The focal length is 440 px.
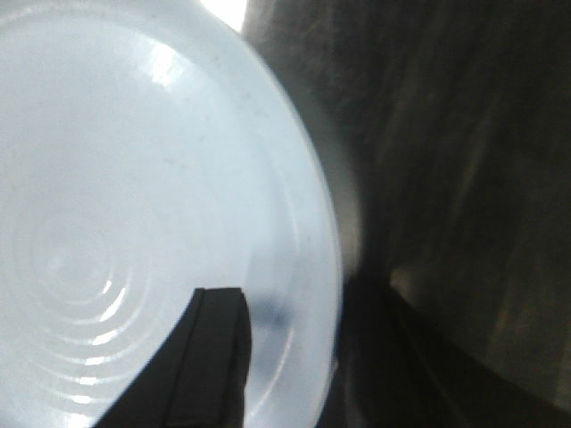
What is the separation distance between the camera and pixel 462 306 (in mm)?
126

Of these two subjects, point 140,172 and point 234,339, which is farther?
point 140,172

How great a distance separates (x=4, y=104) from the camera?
6.19 inches

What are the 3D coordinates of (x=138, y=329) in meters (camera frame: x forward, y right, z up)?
(0.150, -0.050, -0.045)

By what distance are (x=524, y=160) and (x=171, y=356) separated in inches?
3.99

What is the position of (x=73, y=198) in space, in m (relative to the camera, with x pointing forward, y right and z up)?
(0.157, -0.075, 0.000)

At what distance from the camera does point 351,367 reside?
91 mm

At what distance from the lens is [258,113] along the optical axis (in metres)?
0.137

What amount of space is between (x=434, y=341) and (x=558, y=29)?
0.088m

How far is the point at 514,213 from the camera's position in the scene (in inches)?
4.77

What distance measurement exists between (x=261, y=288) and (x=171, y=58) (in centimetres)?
7.9

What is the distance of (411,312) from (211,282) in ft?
0.222

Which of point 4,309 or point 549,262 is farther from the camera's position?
point 4,309

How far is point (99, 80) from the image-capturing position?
0.489 ft

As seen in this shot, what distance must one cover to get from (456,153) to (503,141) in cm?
1.2

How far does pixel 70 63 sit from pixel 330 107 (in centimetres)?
9.0

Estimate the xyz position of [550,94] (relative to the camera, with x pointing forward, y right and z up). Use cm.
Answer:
(11.7, 7.0, 2.8)

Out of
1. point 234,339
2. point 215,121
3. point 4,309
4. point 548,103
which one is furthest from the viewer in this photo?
point 4,309

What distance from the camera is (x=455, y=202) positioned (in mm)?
125

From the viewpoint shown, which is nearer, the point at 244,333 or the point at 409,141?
the point at 244,333

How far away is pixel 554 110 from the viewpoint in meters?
0.117

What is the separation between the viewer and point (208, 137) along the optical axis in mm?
142

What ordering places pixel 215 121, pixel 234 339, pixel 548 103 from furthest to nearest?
1. pixel 215 121
2. pixel 548 103
3. pixel 234 339
